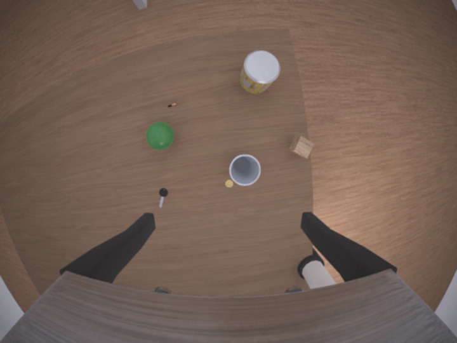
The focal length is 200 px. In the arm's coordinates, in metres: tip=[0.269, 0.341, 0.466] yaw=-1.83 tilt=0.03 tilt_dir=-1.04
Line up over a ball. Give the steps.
Ball: at (160, 136)
Where the gripper would land: (223, 156)
Offset right in the picture: about -0.139 m
Offset up in the picture: about 0.054 m
Picture right, in the arm's axes = (cos(yaw), sin(yaw)) = (cos(-1.83), sin(-1.83)) = (-0.256, -0.967)
Picture up, in the arm's axes = (-sin(yaw), cos(yaw)) = (0.967, -0.256)
Move = offset right * picture right + offset up * picture up = -0.139 * (-0.256, -0.967) + 0.054 * (0.967, -0.256) = (0.088, 0.121) m
Target = tip + move = (0.269, 0.341) + (0.088, 0.121) = (0.357, 0.462) m
Distance to move = sqrt(0.088^2 + 0.121^2) = 0.150 m
Already lined up (within 0.02 m)? 0.150 >= 0.02, so no
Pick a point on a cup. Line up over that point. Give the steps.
Cup: at (245, 169)
Where the gripper would land: (223, 156)
Offset right in the picture: about 0.053 m
Offset up in the picture: about -0.032 m
Picture right, in the arm's axes = (cos(yaw), sin(yaw)) = (cos(-1.83), sin(-1.83)) = (-0.256, -0.967)
Picture up, in the arm's axes = (-sin(yaw), cos(yaw)) = (0.967, -0.256)
Move = offset right * picture right + offset up * picture up = 0.053 * (-0.256, -0.967) + (-0.032) * (0.967, -0.256) = (-0.045, -0.043) m
Target = tip + move = (0.269, 0.341) + (-0.045, -0.043) = (0.224, 0.298) m
Distance to move = sqrt((-0.045)^2 + (-0.043)^2) = 0.062 m
Already lined up (within 0.02 m)? 0.062 >= 0.02, so no
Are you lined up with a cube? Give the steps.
Cube: at (301, 146)
Where the gripper would land: (223, 156)
Offset right in the picture: about 0.185 m
Offset up in the picture: about 0.029 m
Picture right, in the arm's axes = (cos(yaw), sin(yaw)) = (cos(-1.83), sin(-1.83)) = (-0.256, -0.967)
Picture up, in the arm's axes = (-sin(yaw), cos(yaw)) = (0.967, -0.256)
Move = offset right * picture right + offset up * picture up = 0.185 * (-0.256, -0.967) + 0.029 * (0.967, -0.256) = (-0.019, -0.186) m
Target = tip + move = (0.269, 0.341) + (-0.019, -0.186) = (0.250, 0.155) m
Distance to move = sqrt((-0.019)^2 + (-0.186)^2) = 0.187 m
Lined up (within 0.02 m)? 0.187 >= 0.02, so no
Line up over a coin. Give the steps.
Coin: at (229, 183)
Where the gripper would land: (223, 156)
Offset right in the picture: about 0.014 m
Offset up in the picture: about -0.069 m
Picture right, in the arm's axes = (cos(yaw), sin(yaw)) = (cos(-1.83), sin(-1.83)) = (-0.256, -0.967)
Picture up, in the arm's axes = (-sin(yaw), cos(yaw)) = (0.967, -0.256)
Move = offset right * picture right + offset up * picture up = 0.014 * (-0.256, -0.967) + (-0.069) * (0.967, -0.256) = (-0.070, 0.004) m
Target = tip + move = (0.269, 0.341) + (-0.070, 0.004) = (0.199, 0.345) m
Distance to move = sqrt((-0.070)^2 + 0.004^2) = 0.070 m
Already lined up (within 0.02 m)? 0.070 >= 0.02, so no
